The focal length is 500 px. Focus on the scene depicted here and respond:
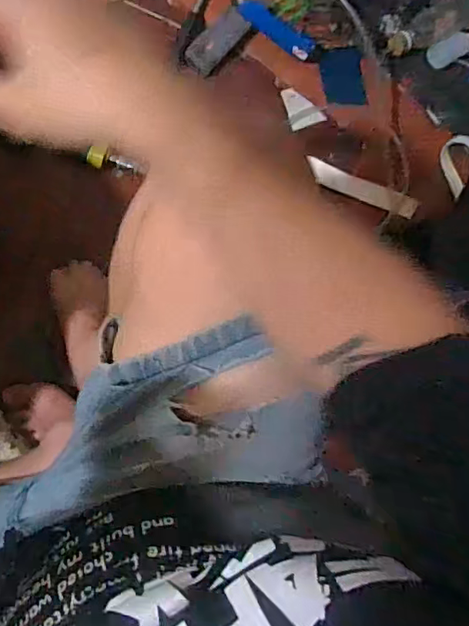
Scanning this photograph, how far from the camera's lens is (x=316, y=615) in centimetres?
23.6

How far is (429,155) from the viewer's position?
0.796m

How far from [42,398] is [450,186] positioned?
0.652 metres

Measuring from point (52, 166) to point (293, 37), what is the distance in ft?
1.311

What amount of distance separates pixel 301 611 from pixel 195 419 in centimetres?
16.6

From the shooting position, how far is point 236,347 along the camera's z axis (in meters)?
0.371

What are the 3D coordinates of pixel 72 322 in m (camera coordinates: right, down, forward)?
(-0.221, 0.010, 0.622)

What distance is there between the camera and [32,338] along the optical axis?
67.8cm

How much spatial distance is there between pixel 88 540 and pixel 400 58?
2.506 feet

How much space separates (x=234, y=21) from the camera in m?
0.697

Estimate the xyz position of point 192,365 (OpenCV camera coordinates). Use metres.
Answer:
(-0.039, 0.036, 0.378)

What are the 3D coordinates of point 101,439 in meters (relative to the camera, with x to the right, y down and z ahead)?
(-0.119, 0.104, 0.413)

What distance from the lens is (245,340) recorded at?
1.214 ft

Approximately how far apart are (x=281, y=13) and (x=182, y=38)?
0.478ft

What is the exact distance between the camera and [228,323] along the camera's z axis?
0.367m

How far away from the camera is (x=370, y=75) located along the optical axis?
2.536 feet

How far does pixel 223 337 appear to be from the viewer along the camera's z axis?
369mm

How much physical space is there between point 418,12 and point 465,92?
130 mm
